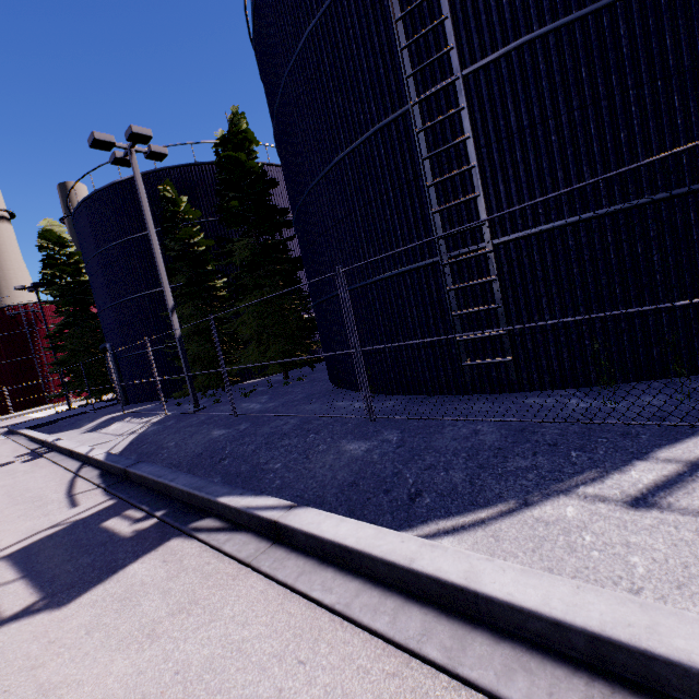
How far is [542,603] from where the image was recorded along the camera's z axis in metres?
2.10

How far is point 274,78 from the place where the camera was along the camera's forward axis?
1058cm

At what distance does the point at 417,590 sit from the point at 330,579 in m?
0.78

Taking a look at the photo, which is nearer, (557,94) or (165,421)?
(557,94)

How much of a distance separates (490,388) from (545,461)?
9.99 ft

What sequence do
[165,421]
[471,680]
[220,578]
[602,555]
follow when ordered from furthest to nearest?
[165,421]
[220,578]
[602,555]
[471,680]

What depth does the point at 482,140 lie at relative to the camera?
21.2 ft

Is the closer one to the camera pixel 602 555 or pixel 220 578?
pixel 602 555

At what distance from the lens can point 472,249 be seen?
6820mm

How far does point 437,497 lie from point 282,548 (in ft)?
6.10

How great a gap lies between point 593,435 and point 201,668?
4.76 metres

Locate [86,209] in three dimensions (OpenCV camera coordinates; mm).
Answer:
(-15184, -8113, 20203)

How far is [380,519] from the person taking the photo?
4.18m

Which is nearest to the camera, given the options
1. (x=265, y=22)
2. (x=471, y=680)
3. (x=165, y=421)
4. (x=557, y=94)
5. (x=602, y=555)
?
(x=471, y=680)

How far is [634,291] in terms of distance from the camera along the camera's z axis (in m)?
5.86

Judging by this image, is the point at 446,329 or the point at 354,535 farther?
the point at 446,329

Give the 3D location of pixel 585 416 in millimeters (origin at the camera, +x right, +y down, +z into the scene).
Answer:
(3430, 974, 5070)

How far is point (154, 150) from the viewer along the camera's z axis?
13016 mm

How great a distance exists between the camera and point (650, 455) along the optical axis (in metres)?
3.79

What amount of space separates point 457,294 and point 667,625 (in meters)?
5.95

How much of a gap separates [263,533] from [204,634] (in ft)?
3.85

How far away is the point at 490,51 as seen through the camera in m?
6.14

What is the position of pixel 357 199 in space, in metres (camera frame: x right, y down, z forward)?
(0.20, -3.64, 8.46)
